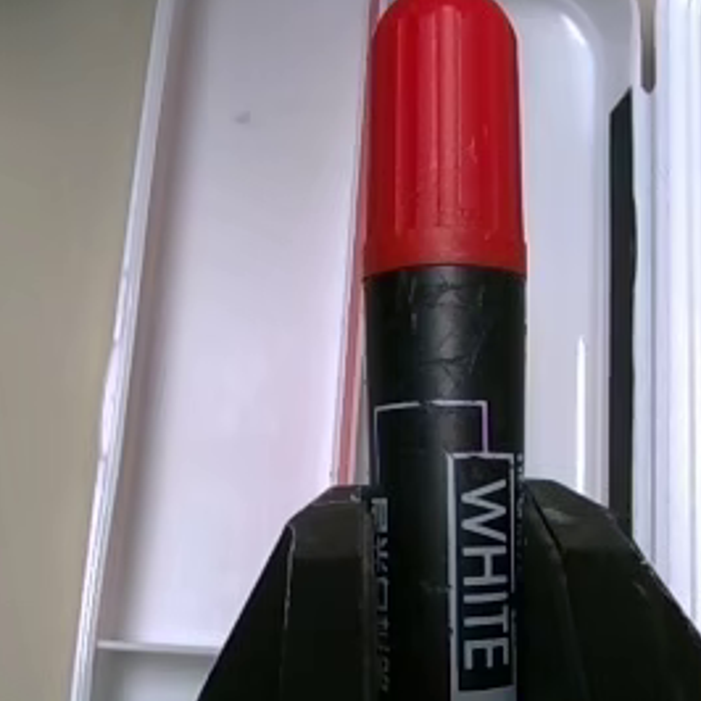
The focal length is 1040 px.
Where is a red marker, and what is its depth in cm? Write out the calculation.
Pixel: (444, 119)
Endpoints: (372, 466), (520, 466)
Size in pixels = 520 − 372 = 148 px
True size ≈ 1.5 cm
Depth = focal length × true size / size in pixels = 1040 × 1.5 / 148 = 10.5 cm
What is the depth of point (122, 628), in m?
0.16
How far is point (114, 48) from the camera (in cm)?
18.5
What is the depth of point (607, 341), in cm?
18.5
